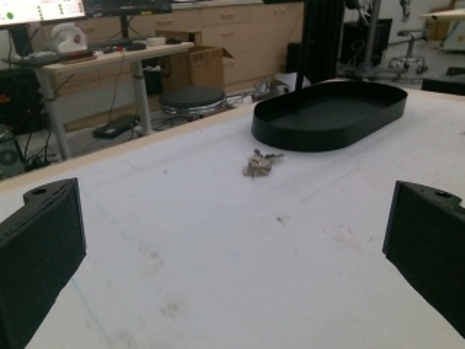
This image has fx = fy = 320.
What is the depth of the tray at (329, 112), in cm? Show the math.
Physical size ≈ 22.2 cm
Opposite edges: (253, 117), (400, 117)
Size in the image = 400 - 253 = 147 px
Depth = focal length * physical size / size in the image = 320 * 22.2 / 147 = 48.3 cm
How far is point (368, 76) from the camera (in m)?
3.334
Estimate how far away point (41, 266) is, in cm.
7.1
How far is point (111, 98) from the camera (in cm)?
200.4
